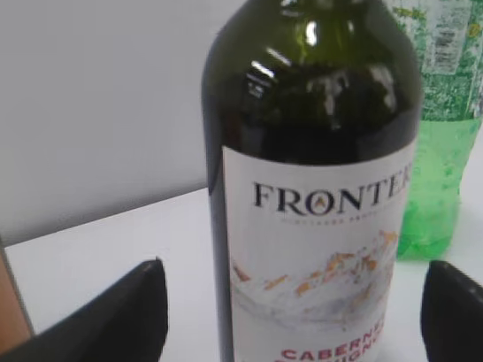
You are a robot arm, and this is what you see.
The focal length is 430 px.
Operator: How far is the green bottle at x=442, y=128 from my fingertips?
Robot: I estimate 13.6 centimeters.
